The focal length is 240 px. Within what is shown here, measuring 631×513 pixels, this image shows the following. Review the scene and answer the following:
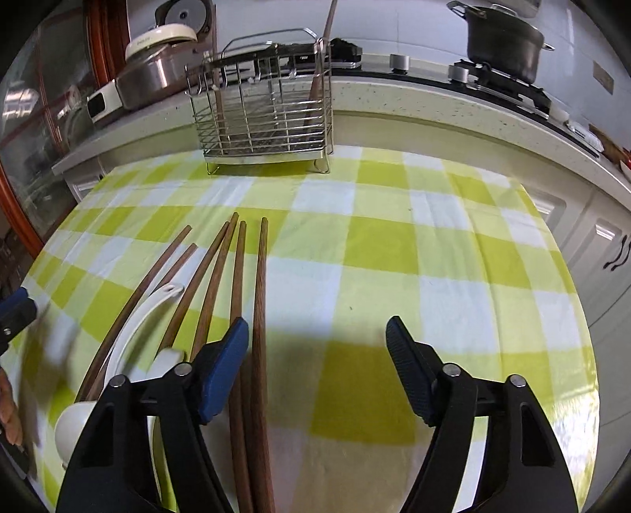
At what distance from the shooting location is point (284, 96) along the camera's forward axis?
0.821 ft

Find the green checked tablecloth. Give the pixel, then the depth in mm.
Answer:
[379,245], 186 mm

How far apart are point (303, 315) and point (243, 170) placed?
0.215m

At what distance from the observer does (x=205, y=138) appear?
0.818 ft

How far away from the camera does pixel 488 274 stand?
16.1 centimetres

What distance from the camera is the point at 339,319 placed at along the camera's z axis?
14.7 centimetres

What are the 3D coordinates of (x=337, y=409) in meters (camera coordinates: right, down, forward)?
(0.011, 0.078, 0.111)

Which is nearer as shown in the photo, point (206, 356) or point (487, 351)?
point (206, 356)

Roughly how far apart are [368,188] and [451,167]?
0.140 m

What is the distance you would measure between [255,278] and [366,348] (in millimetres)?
90

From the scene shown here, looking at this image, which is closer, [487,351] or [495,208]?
[487,351]

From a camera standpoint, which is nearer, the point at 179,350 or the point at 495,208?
the point at 179,350

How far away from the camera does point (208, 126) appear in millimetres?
239

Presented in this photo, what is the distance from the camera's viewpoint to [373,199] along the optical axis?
226 mm

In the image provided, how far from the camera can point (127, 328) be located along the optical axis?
0.122 meters

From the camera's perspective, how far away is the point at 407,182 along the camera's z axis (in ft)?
0.808

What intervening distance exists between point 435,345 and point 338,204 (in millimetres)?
149

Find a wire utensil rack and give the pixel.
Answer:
(262, 111)

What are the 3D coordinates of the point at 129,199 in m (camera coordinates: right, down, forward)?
(-0.283, -0.092, 0.278)
